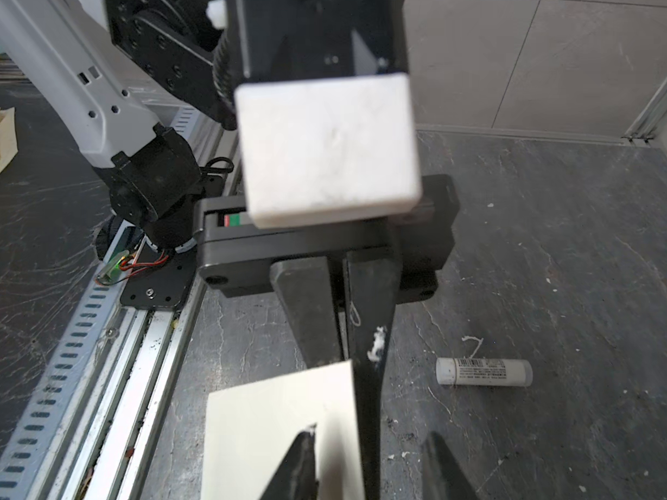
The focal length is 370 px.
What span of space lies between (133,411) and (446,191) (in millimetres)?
385

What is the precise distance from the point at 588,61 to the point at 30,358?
0.864 m

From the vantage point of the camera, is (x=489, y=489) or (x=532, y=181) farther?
(x=532, y=181)

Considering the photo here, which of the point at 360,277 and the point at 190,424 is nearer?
the point at 360,277

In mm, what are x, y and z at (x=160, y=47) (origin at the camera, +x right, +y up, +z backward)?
(-87, 97, -195)

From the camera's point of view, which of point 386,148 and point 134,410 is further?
point 134,410

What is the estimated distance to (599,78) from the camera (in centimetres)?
58.8

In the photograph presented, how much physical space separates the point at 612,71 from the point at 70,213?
2.844 ft

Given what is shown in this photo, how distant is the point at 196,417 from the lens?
1.258 feet

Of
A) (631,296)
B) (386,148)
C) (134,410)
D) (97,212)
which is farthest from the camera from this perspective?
(97,212)

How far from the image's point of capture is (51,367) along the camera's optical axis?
0.415 m

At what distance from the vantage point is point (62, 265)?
48.3 centimetres

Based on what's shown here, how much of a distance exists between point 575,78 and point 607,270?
0.344 meters

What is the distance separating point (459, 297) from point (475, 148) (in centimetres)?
27.3

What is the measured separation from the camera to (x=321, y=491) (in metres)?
0.102

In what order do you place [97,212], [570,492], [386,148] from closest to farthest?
[386,148] → [570,492] → [97,212]

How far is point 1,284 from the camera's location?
0.472 metres

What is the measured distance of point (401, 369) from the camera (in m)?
0.398

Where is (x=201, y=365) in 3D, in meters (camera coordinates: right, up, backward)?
(-0.140, -0.116, -0.412)

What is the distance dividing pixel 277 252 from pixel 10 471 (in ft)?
1.319

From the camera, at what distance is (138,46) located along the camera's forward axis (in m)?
0.203

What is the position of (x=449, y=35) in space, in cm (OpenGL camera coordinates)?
(19.0, 32.8, -56.8)

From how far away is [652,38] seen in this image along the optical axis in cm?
52.7
